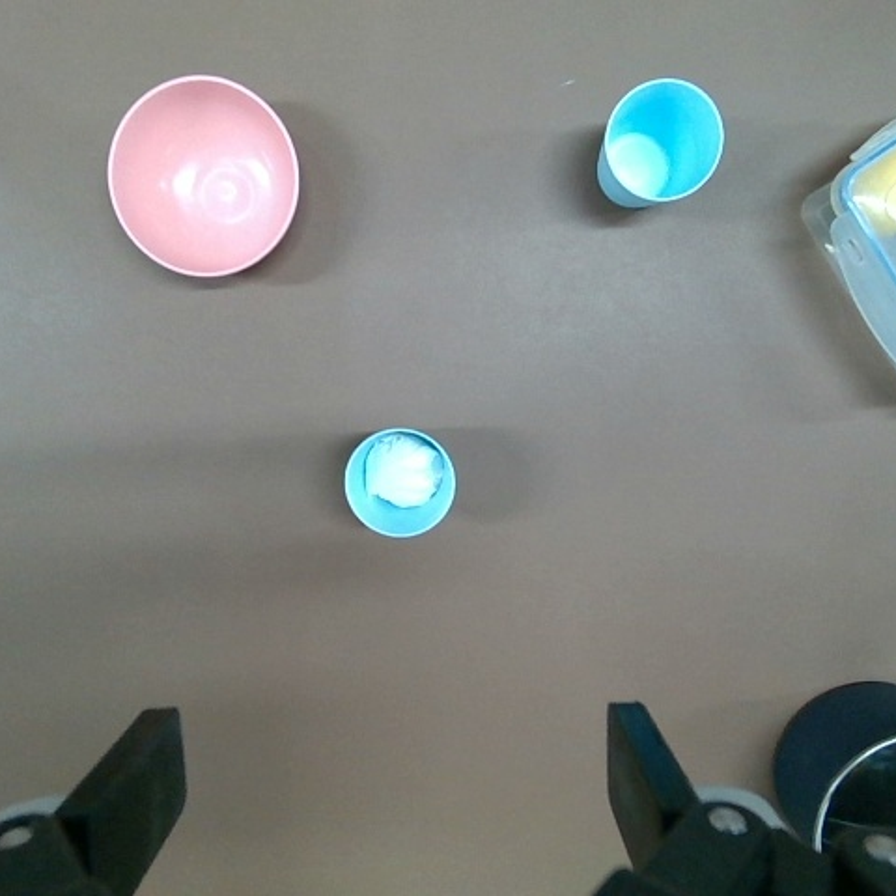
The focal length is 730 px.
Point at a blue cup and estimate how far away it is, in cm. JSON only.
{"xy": [661, 144], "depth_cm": 53.6}
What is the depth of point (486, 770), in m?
0.622
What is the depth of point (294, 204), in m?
0.511
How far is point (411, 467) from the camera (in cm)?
56.9
